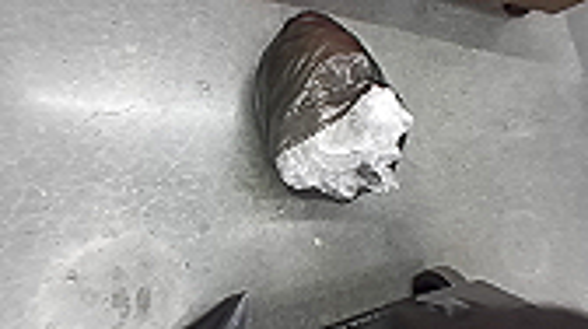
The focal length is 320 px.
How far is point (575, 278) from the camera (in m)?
1.15
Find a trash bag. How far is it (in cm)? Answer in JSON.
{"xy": [334, 120], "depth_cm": 50.6}
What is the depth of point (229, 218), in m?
0.69
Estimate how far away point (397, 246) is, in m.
0.85
